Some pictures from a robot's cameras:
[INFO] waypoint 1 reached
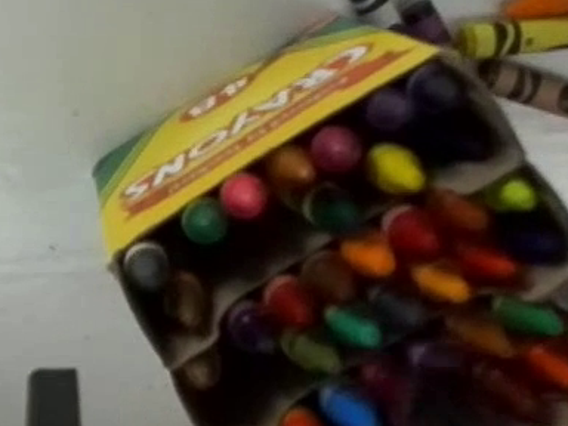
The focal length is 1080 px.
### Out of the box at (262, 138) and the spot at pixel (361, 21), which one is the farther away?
spot at pixel (361, 21)

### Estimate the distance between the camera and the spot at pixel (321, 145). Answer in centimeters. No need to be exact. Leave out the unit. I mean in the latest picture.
20

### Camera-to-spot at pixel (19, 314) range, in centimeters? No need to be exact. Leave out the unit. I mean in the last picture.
29

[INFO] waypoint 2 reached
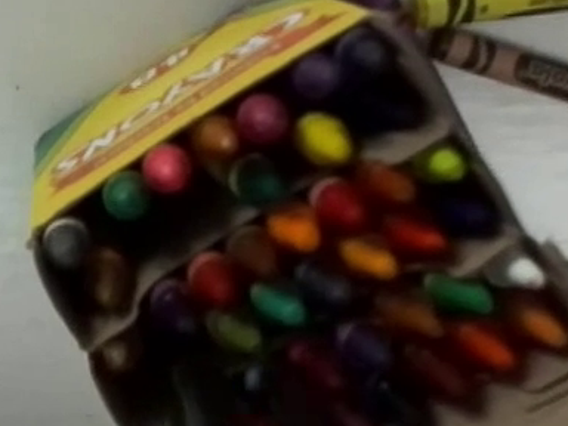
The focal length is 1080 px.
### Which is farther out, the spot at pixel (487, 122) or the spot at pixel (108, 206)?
spot at pixel (487, 122)

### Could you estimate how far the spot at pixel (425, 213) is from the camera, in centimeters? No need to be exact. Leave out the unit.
19

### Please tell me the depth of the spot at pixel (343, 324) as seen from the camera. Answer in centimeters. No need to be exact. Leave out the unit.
18

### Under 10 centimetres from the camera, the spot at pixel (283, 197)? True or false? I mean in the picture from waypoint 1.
False.

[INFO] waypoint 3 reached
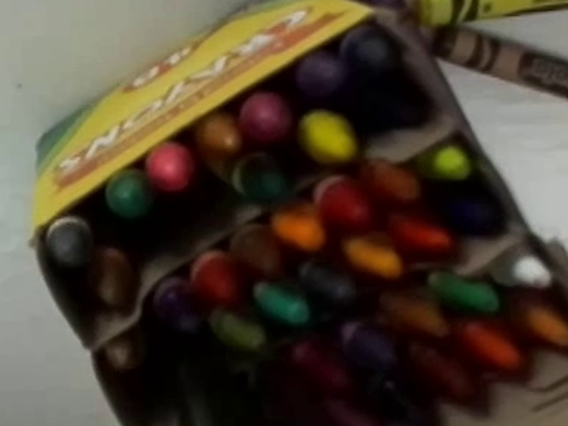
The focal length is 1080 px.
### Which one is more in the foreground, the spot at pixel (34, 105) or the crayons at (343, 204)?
crayons at (343, 204)

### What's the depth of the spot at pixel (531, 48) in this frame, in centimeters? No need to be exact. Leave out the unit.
29

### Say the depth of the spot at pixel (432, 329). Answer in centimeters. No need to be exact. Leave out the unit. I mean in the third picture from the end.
20

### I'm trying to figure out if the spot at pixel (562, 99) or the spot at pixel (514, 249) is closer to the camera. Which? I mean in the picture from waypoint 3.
spot at pixel (514, 249)

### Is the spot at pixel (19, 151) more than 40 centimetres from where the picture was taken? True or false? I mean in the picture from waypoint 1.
False.

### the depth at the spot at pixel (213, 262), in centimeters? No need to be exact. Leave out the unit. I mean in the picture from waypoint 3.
19

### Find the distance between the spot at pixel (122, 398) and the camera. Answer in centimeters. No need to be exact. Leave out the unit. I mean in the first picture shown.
31

